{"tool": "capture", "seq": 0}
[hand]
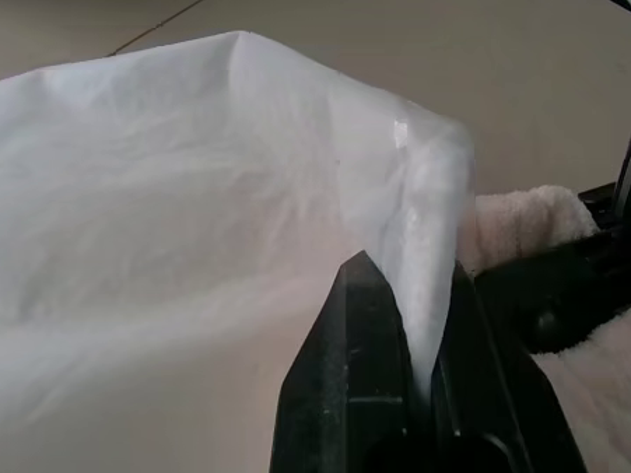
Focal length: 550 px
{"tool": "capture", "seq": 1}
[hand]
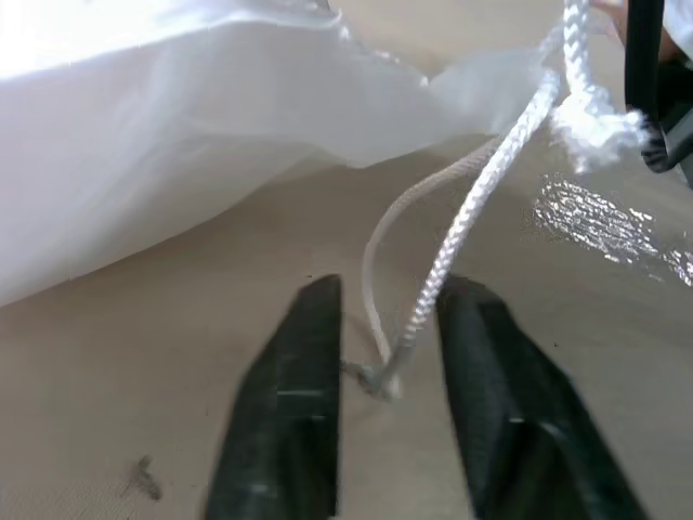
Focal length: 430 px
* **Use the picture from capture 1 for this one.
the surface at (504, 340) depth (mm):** 72
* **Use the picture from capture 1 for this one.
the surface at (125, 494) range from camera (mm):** 88
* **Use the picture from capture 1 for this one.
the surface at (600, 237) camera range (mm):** 189
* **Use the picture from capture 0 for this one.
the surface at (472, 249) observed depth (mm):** 146
